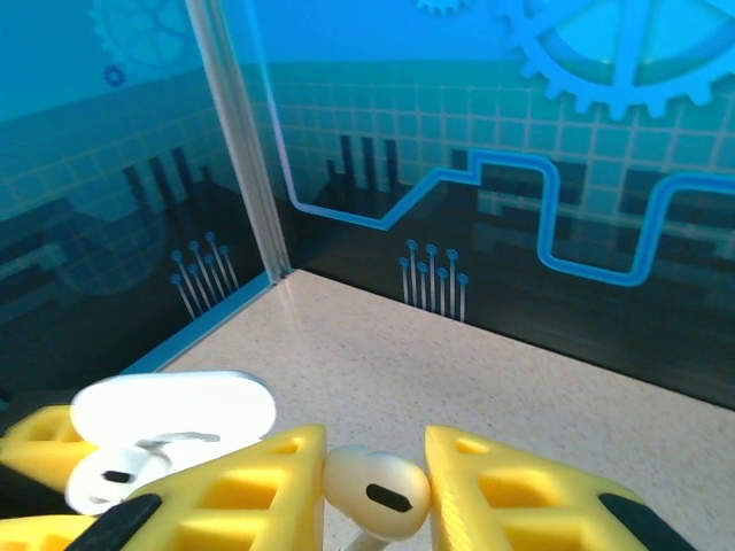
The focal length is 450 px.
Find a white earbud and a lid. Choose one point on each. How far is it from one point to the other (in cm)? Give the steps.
White earbud: at (379, 488), depth ≈ 8.2 cm
Lid: at (123, 410), depth ≈ 13.7 cm
Offset across the image ≈ 7.7 cm
Depth offset = 13.7 − 8.2 = 5.5 cm
Straight-line distance = √(offset across the image² + depth offset²) = √(7.7² + 5.5²) = 9.5 cm
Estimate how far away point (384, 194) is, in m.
0.722
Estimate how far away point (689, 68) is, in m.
0.418
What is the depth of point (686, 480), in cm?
49.3
